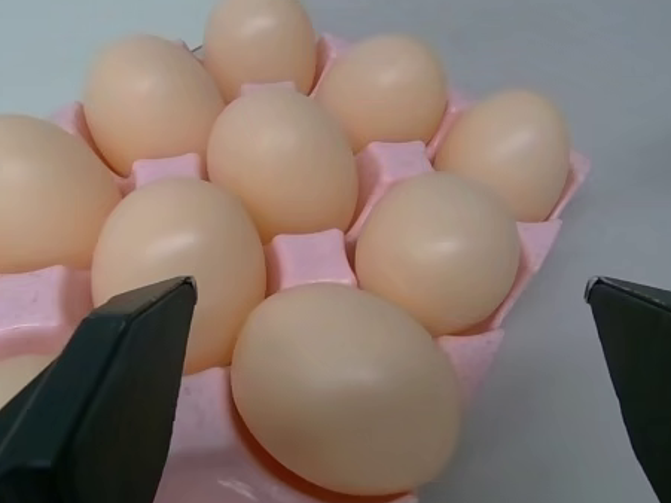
Is it the case that the point at (442,76) is closer to the camera than the egg located at (344,390)?

Nope

Is the point at (203,155) at less than 200 mm from the camera?

Yep

Can you measure the point at (241,469) to the egg located at (344,390), in mm?

Roughly 27 mm

I want to know how far the point at (241,469) is from the camera. Report lengths in mm.

Roughly 110 mm

What is the distance between the camera and the point at (203,265), in mm?

Roughly 119 mm

What distance separates the point at (213,411) from the camera, in mm?

Roughly 111 mm

Guess how far the point at (238,213) is from the lens. Report lengths in mm.

Roughly 128 mm

